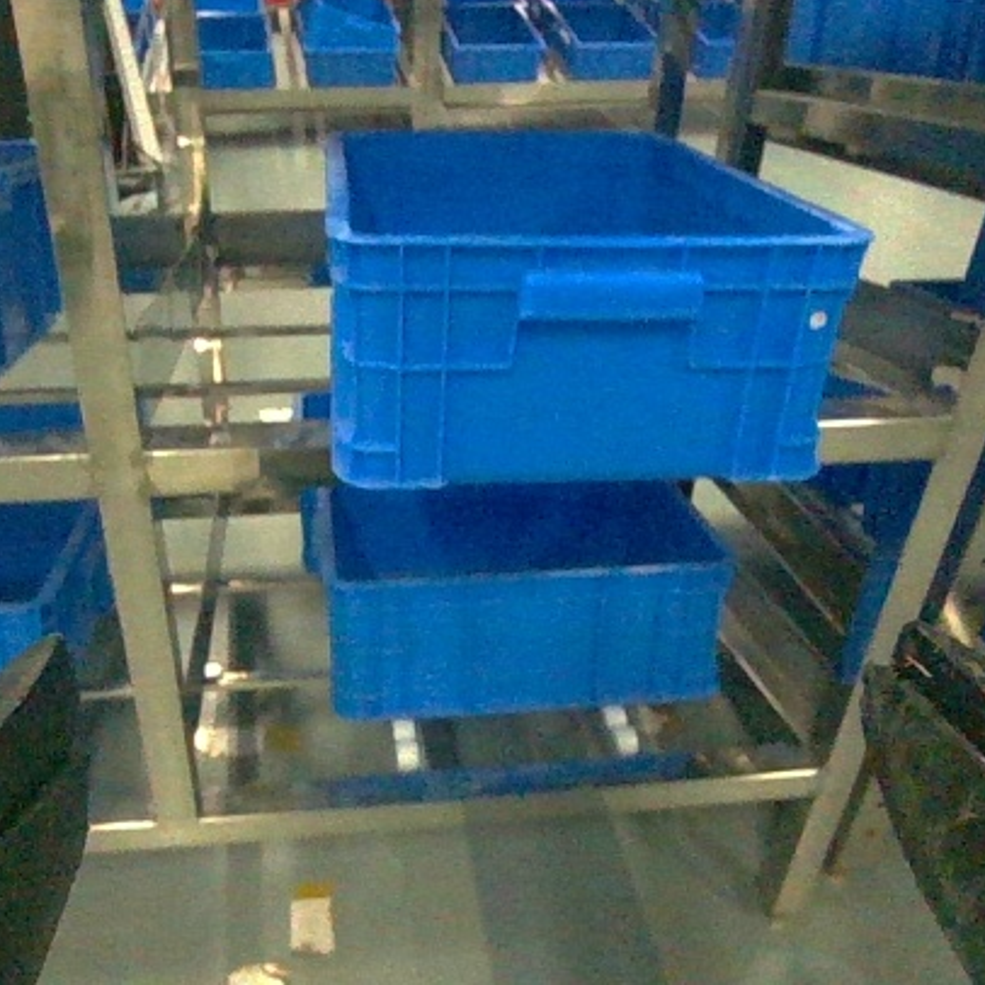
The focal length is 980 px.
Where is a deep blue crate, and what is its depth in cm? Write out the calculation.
Location: (503, 258)
Opposite edges: (333, 309), (843, 309)
Span in the image = 843 - 333 = 510 px
Physical span ≈ 30.7 cm
Depth = focal length * physical span / span in the image = 980 * 30.7 / 510 = 59.0 cm
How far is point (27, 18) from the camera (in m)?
0.57
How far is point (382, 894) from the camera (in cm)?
113.1
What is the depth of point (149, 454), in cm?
70.2
